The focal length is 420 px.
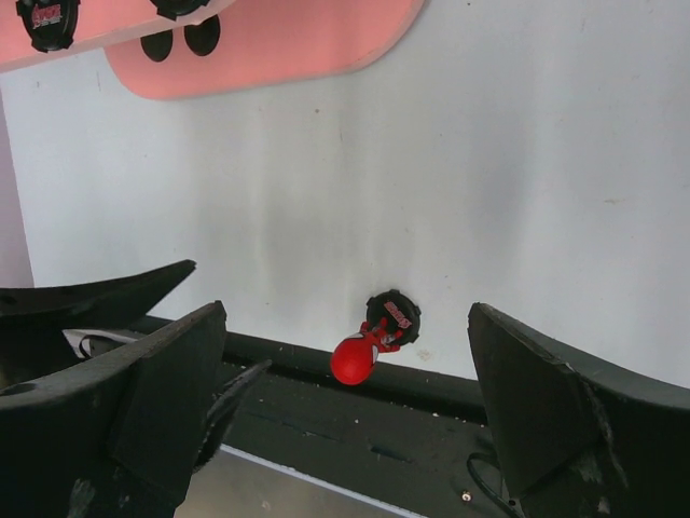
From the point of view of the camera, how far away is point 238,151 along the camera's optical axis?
46.2cm

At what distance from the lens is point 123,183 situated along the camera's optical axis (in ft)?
1.84

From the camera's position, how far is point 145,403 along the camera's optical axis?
0.09m

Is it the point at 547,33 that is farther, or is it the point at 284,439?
the point at 284,439

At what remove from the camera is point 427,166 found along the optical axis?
370 millimetres

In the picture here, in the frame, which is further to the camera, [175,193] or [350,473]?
[175,193]

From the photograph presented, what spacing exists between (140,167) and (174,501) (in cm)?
52.1

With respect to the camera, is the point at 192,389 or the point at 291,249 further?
the point at 291,249

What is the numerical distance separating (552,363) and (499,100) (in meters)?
0.30

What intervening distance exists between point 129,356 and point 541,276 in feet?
1.07

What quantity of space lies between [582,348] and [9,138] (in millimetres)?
844

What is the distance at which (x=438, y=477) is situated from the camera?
16.46 inches

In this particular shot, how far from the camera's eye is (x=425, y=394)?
42.2 centimetres

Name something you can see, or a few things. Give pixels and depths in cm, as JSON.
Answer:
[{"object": "figurine", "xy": [375, 336], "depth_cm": 37.3}]

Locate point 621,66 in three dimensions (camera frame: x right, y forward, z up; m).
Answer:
(0.191, 0.294, 0.138)

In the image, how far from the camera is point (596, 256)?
32.3 centimetres

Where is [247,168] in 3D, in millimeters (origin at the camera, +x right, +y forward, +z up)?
(-112, 461, 102)

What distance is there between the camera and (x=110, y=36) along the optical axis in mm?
257
